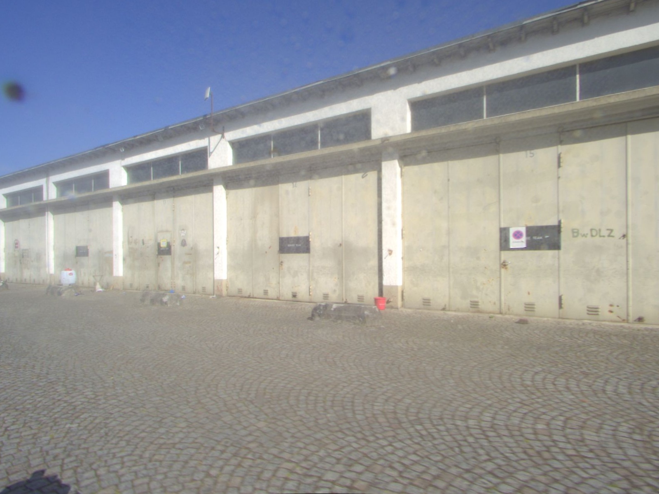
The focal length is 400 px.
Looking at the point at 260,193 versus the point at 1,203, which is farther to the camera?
the point at 1,203

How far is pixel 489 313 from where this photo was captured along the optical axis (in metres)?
8.67

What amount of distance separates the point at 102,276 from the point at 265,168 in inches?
344

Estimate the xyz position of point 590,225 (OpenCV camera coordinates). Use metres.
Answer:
(4.92, -0.39, 7.77)

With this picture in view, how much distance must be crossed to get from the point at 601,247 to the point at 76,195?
62.2 ft

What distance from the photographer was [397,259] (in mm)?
9705

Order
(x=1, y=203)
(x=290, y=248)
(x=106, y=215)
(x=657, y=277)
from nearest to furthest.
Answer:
(x=657, y=277) → (x=290, y=248) → (x=106, y=215) → (x=1, y=203)

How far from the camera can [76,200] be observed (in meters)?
18.0

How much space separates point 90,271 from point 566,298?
18039mm

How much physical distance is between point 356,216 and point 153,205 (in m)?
8.77

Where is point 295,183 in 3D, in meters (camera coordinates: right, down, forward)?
(-0.97, -1.72, 11.50)

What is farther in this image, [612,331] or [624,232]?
[624,232]

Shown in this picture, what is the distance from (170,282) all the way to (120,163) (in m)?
5.39

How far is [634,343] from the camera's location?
603 centimetres

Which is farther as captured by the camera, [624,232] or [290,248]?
[290,248]

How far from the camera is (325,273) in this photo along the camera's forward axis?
11.0m

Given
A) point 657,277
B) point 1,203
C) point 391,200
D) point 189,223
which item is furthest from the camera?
point 1,203

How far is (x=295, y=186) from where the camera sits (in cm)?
1156

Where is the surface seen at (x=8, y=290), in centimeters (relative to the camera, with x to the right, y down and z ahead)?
(-1378, 177, 1702)

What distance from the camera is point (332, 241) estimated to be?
10.8 meters

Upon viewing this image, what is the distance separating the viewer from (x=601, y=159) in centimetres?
767

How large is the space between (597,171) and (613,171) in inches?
9.3

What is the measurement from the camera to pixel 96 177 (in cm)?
1755
